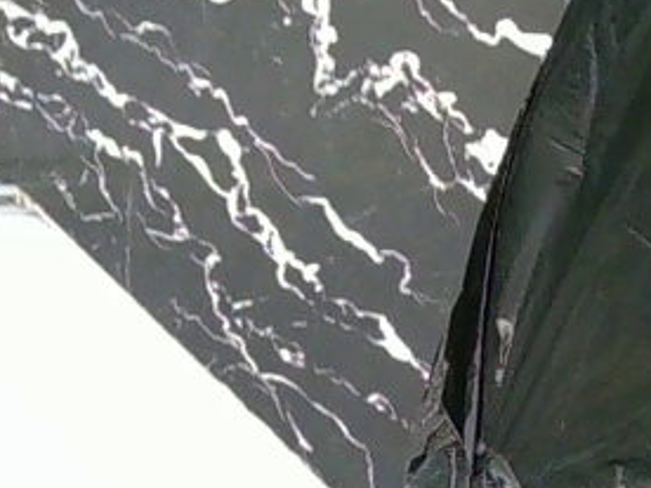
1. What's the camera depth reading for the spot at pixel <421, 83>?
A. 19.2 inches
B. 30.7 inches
A.
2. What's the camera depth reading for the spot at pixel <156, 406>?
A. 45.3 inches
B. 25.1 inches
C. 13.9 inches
B.
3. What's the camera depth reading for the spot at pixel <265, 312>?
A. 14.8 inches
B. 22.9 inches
B.
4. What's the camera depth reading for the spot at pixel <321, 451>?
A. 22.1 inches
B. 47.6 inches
A.
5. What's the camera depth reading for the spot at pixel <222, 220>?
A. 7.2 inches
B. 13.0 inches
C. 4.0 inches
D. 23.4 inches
D.
